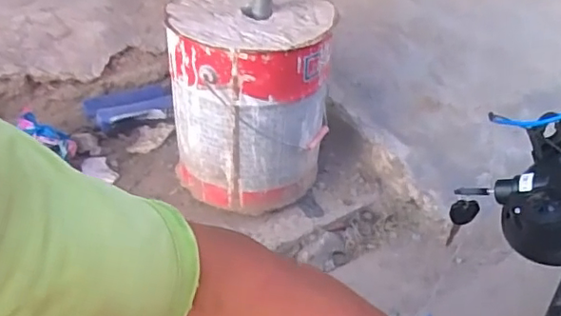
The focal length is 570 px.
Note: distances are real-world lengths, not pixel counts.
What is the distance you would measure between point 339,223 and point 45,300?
0.84m

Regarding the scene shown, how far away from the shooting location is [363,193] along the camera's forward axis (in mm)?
1116

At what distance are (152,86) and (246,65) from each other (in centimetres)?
56.5

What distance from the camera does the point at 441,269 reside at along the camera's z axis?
964 millimetres

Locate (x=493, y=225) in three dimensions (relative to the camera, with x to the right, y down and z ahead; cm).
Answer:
(38.1, 12.0, 101.1)

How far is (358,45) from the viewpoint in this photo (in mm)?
1346

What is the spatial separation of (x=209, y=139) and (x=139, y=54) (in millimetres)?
513

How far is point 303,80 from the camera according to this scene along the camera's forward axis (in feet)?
3.04

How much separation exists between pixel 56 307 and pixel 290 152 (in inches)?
29.43

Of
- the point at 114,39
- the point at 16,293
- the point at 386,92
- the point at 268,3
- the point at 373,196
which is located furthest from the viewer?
the point at 114,39

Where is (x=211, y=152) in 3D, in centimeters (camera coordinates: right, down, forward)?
(-12.1, -0.9, 99.6)

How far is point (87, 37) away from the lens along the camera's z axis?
53.00 inches

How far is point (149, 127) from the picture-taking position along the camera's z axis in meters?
1.27

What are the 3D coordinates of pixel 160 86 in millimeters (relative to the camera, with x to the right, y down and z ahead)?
(-291, -174, 1373)

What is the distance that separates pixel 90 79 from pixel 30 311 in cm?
115.4

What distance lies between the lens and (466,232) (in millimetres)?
1034

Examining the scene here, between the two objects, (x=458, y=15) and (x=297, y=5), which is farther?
(x=458, y=15)

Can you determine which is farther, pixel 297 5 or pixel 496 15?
pixel 496 15

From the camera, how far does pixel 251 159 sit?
0.98 meters

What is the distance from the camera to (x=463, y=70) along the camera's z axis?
1250mm

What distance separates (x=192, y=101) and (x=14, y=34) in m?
0.62

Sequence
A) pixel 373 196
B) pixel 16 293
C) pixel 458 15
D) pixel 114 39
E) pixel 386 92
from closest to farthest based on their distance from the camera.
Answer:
pixel 16 293
pixel 373 196
pixel 386 92
pixel 114 39
pixel 458 15

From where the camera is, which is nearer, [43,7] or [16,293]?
[16,293]
